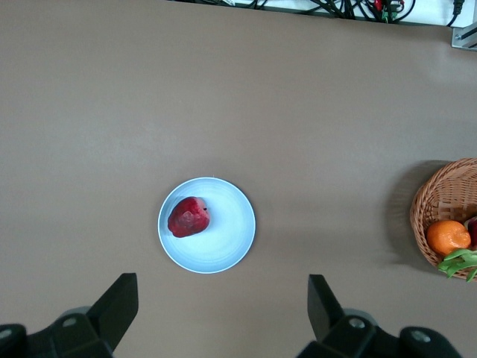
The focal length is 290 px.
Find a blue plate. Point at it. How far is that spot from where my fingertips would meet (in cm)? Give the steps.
Where the fingertips would meet: at (222, 291), depth ≈ 16.4 cm
Blue plate: at (211, 251), depth ≈ 60.5 cm
Ahead = object depth - fingertip depth = 60.5 - 16.4 = 44.1 cm
Right of the fingertips ≈ -5.1 cm
Down from the fingertips ≈ 8.3 cm
Distance = sqrt(ahead^2 + right^2 + down^2) = sqrt(44.1^2 + (-5.1)^2 + 8.3^2) = 45.2 cm
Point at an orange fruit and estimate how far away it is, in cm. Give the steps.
Location: (448, 235)
Edges: (442, 221), (453, 250)
Size in pixels = sqrt((453 - 442)^2 + (250 - 221)^2) = 31 px
Physical size ≈ 6.0 cm
Depth = focal length * physical size / size in pixels = 290 * 6.0 / 31 = 56.1 cm
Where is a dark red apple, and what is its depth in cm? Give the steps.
Location: (189, 219)
Edges: (168, 225), (206, 209)
Size in pixels = sqrt((206 - 168)^2 + (225 - 209)^2) = 41 px
Physical size ≈ 8.0 cm
Depth = focal length * physical size / size in pixels = 290 * 8.0 / 41 = 56.6 cm
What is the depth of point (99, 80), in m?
0.593
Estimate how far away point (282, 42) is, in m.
0.611
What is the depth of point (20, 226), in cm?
59.3
